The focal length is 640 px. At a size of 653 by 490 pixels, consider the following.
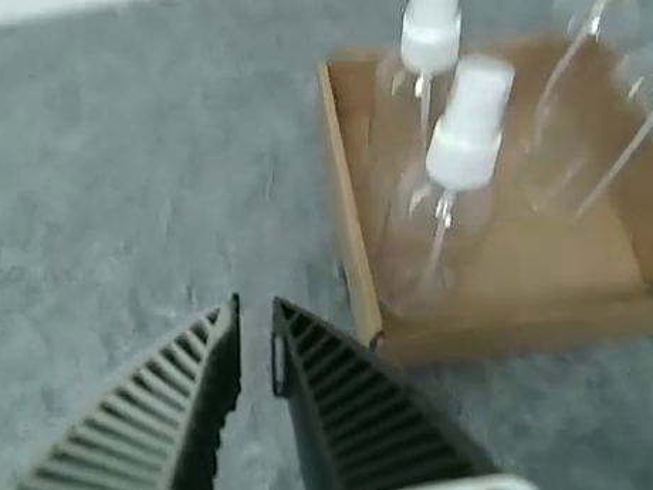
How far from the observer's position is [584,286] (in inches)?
12.62

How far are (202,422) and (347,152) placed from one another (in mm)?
281

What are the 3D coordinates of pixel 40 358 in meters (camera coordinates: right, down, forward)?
(-0.137, 0.054, 0.306)

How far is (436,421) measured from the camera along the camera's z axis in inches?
3.68

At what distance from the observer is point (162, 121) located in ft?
1.22

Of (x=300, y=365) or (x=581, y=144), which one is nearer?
(x=300, y=365)

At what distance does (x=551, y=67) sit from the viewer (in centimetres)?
35.3

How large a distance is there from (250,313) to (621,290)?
0.597ft

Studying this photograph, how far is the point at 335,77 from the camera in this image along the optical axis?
354 mm

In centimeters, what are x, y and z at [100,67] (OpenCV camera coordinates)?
(-14.2, -11.1, 39.5)

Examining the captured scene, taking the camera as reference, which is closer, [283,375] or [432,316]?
[283,375]

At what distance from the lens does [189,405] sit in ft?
0.32

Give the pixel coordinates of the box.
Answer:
(540,308)

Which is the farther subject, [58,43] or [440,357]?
[58,43]

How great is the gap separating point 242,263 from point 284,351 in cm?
21.2

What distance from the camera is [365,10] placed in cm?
41.9

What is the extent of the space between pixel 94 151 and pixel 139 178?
3.5 centimetres

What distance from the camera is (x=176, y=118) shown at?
373mm
